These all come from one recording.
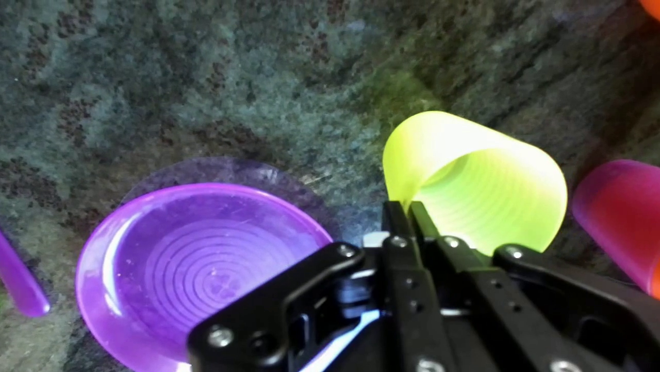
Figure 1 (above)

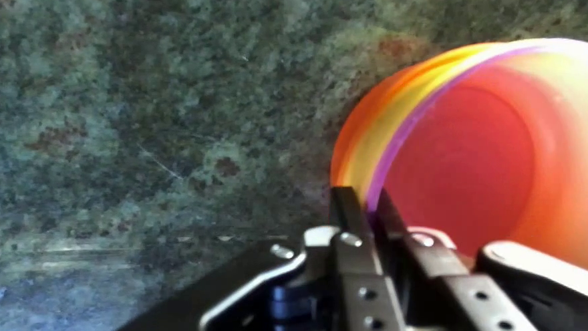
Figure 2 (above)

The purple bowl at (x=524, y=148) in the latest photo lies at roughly 0.217 metres from the camera.
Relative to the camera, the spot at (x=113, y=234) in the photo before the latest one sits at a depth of 0.247 metres.
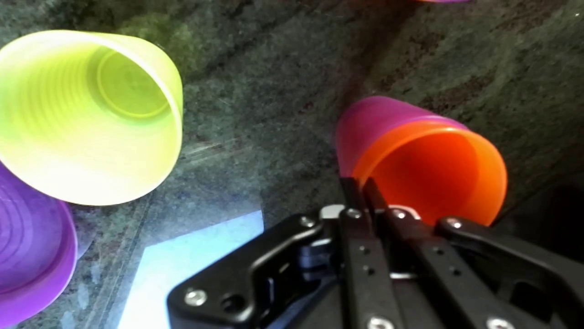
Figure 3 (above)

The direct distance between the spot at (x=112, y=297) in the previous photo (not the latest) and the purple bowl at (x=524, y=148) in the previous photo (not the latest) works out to 0.201 metres.
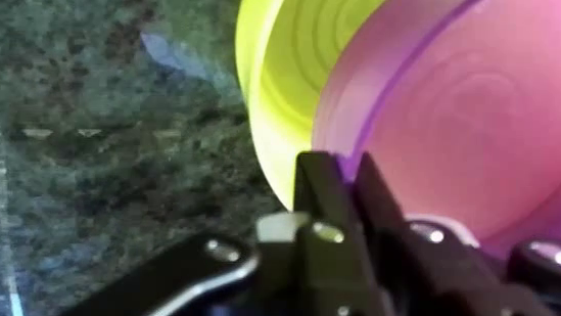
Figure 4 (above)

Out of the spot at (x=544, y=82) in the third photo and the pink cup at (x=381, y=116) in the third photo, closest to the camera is the pink cup at (x=381, y=116) in the third photo.
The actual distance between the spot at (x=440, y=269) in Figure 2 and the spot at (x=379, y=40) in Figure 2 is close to 0.138 metres.
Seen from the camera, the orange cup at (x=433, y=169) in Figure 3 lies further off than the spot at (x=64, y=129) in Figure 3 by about 0.039 metres.
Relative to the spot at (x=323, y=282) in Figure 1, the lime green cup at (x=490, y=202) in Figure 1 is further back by 0.105 metres.
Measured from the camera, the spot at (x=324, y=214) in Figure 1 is 0.268 metres away.
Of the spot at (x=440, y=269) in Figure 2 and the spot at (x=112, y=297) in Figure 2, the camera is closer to the spot at (x=440, y=269) in Figure 2.
